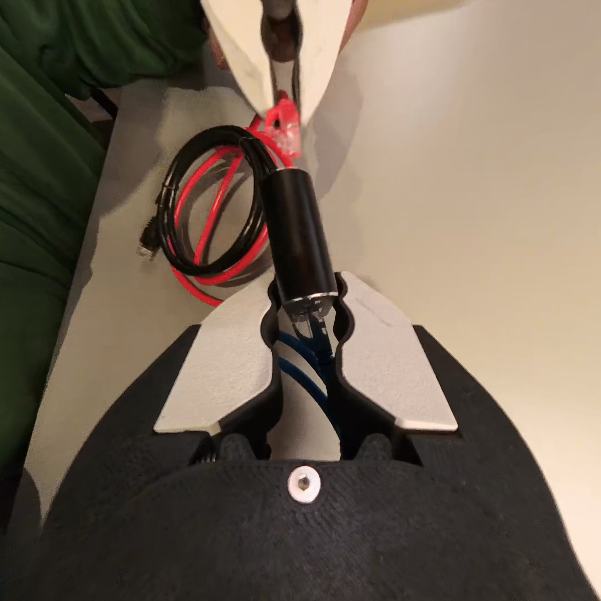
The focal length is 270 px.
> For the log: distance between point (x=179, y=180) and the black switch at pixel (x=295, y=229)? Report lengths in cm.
Straight line: 17.6 cm.
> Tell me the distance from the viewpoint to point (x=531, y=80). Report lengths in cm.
I'd estimate 22.1 cm.
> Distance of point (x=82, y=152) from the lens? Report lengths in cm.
The depth is 28.7 cm.
